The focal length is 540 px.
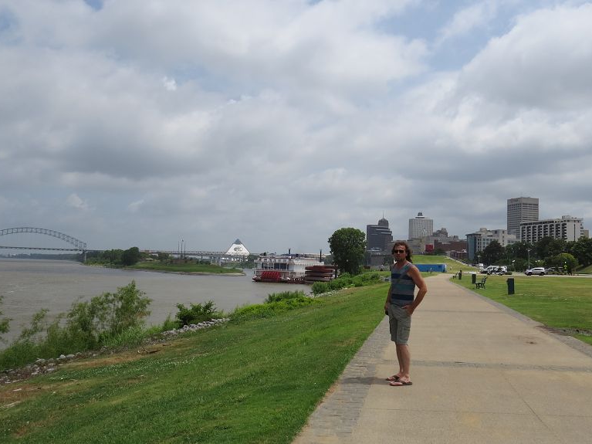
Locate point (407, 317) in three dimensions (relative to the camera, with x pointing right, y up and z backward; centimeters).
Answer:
(155, -133, -741)

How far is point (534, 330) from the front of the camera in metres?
13.1

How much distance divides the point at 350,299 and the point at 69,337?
1585 centimetres

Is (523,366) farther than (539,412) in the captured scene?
Yes

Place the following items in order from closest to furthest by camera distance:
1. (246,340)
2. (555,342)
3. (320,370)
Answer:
(320,370), (555,342), (246,340)

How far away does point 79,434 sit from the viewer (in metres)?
8.62

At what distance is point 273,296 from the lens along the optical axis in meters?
40.4

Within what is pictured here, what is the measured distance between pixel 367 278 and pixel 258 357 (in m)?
59.3

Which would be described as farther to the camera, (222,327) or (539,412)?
(222,327)

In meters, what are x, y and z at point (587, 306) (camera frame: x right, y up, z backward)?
(10.09, -2.94, -18.22)

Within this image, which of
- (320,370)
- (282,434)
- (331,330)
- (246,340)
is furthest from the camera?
(246,340)

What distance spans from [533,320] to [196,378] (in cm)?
965

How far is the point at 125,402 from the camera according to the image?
10.2 metres

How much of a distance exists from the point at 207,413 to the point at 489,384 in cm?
391

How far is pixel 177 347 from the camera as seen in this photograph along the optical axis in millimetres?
18894

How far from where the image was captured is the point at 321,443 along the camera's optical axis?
498 centimetres

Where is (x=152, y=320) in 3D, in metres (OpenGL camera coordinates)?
(-8.71, -5.97, -32.93)

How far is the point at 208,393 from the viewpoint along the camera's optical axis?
893 centimetres

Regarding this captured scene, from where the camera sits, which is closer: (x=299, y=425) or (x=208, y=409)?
(x=299, y=425)

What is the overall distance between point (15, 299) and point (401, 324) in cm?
4453

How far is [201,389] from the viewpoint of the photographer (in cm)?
956

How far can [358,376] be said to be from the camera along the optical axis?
25.6 feet

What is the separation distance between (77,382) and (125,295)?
36.4ft
